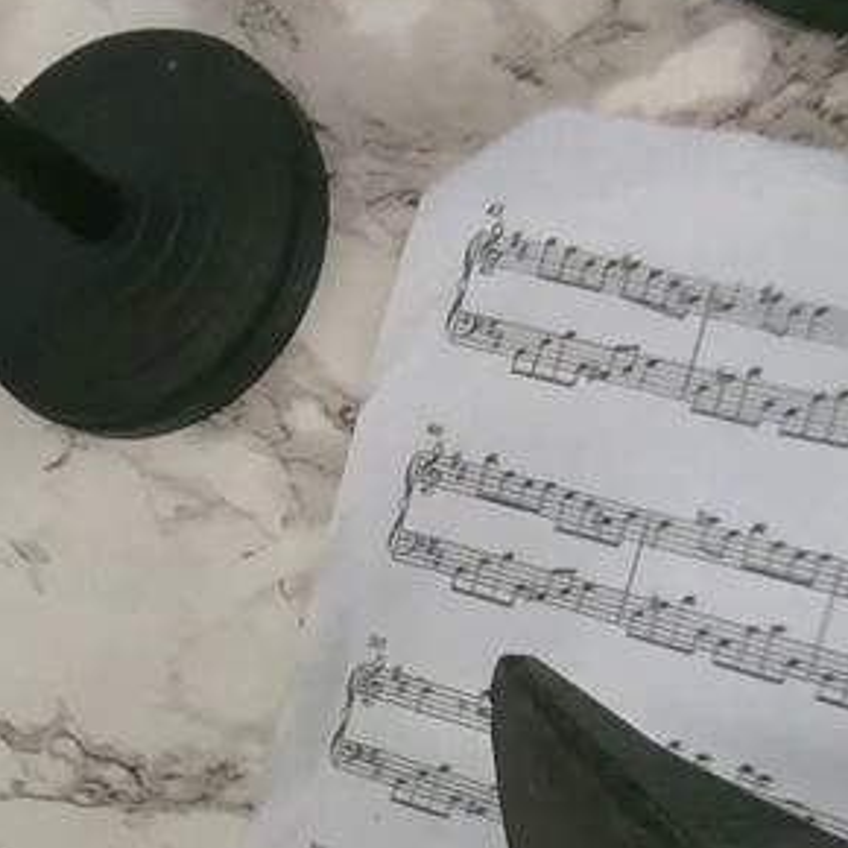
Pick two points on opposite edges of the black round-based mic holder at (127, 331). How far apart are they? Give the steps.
Real size ≈ 10.8 cm
Edges: (51, 419), (235, 50)
Size in pixels = sqrt((235 - 51)^2 + (419 - 50)^2) = 412 px
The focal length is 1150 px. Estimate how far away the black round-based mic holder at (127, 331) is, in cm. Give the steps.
Distance = focal length * real size / size in pixels = 1150 * 10.8 / 412 = 30.1 cm
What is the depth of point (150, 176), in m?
0.299
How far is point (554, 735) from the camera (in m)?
0.118
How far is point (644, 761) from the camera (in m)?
0.105
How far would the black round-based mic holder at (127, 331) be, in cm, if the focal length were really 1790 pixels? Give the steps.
Distance = focal length * real size / size in pixels = 1790 * 10.8 / 412 = 46.9 cm
